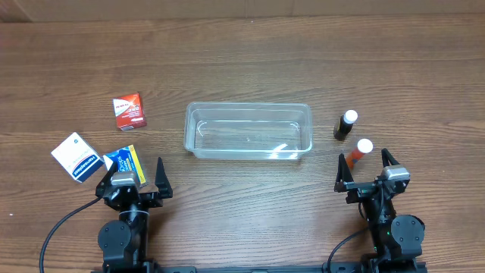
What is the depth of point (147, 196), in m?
0.685
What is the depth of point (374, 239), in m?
0.674
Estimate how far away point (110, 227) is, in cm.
59.5
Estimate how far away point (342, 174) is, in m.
0.704
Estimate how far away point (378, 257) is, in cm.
65.0
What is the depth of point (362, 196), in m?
0.692
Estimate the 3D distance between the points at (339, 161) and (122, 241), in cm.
45.9
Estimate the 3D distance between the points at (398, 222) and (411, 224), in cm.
2.0
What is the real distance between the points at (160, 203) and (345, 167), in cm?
39.1
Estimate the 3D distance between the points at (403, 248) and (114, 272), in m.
0.516
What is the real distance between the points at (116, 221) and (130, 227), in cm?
2.9
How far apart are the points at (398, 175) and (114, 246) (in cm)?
56.0
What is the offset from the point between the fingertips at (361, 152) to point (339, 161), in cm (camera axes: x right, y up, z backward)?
-5.0, -1.8, 0.9
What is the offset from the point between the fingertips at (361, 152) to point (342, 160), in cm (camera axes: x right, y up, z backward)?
-4.9, -1.5, 2.2
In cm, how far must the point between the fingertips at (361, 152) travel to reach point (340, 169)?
6.1
